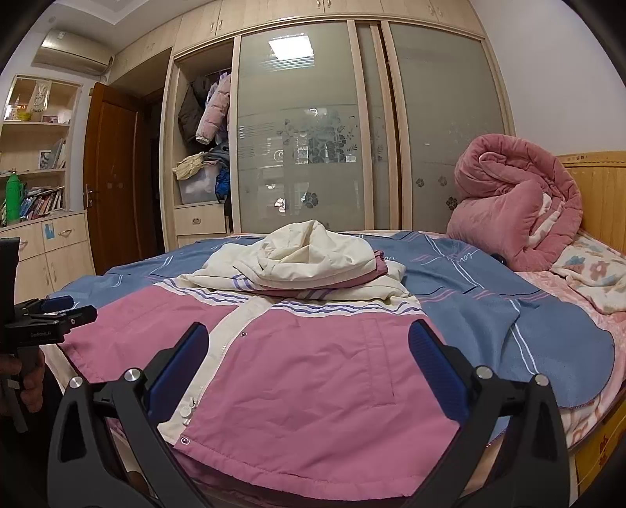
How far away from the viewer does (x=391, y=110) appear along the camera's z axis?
1156mm

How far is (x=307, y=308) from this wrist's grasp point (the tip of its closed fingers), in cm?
26.5

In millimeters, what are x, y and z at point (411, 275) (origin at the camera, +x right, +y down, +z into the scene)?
(252, 50, 561)

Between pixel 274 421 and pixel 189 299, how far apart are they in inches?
11.45

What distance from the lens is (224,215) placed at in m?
1.486

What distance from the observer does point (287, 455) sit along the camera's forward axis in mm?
156

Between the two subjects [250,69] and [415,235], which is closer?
[415,235]

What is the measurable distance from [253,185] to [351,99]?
773 millimetres

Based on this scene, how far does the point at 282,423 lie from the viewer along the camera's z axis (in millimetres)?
187

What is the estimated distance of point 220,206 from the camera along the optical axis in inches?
58.12

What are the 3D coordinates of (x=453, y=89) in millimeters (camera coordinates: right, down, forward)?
(887, -1022, 1025)

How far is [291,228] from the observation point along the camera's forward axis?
581 millimetres

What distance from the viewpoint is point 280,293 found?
0.439 meters

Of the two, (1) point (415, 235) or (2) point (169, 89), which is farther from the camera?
(2) point (169, 89)

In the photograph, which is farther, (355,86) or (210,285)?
(355,86)

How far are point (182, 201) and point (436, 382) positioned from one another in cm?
182.8

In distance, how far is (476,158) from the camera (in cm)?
72.1

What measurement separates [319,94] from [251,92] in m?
0.422

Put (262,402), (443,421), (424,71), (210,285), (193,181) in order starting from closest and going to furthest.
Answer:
(443,421) → (262,402) → (210,285) → (424,71) → (193,181)

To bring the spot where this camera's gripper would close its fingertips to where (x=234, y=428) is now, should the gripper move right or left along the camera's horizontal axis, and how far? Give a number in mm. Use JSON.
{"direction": "left", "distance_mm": 73}

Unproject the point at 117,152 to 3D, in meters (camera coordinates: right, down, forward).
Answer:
(-1.856, -0.987, 1.604)

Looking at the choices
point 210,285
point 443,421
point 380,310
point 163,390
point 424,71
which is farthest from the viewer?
point 424,71

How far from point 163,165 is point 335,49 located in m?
1.388

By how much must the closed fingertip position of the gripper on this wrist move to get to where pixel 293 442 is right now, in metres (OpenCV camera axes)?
(-0.016, 0.132, 0.039)

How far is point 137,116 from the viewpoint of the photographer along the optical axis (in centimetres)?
177.2

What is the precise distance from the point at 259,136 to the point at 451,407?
4.842ft

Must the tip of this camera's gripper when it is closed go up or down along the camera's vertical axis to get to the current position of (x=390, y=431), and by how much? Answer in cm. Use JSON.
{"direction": "down", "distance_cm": 12.2}
